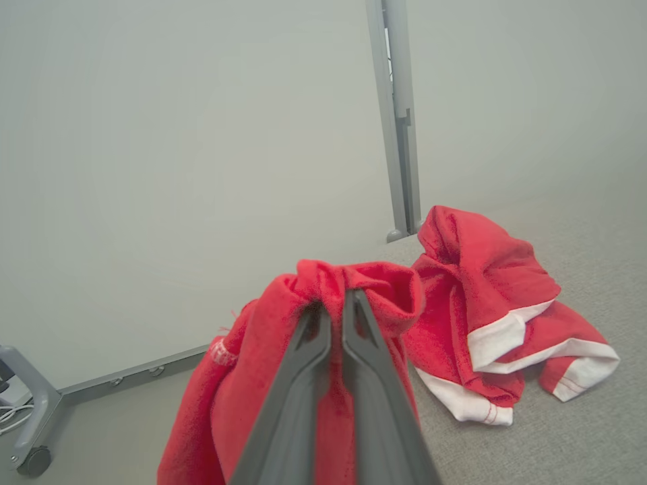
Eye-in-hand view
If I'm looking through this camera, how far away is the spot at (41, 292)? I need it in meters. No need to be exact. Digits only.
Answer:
0.70
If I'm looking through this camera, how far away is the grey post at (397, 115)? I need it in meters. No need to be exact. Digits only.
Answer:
0.72
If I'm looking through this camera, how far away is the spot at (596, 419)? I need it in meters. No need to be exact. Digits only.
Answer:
0.20
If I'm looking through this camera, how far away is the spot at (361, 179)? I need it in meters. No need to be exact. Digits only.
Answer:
0.76
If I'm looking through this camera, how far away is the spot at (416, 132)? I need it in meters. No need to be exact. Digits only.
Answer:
0.74
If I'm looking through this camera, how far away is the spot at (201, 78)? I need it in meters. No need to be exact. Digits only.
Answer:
0.61
